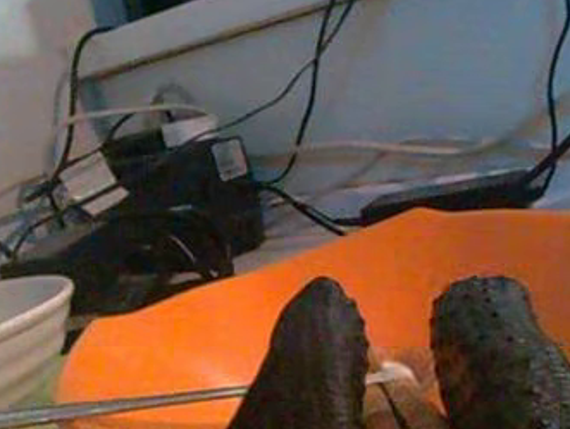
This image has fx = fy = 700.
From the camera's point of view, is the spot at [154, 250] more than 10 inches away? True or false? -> true
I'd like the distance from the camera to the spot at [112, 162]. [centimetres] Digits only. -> 63.4
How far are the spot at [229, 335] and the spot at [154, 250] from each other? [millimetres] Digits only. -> 232
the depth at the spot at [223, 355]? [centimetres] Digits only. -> 25.9
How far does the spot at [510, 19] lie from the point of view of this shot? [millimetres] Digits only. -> 499
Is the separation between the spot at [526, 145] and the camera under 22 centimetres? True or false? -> false
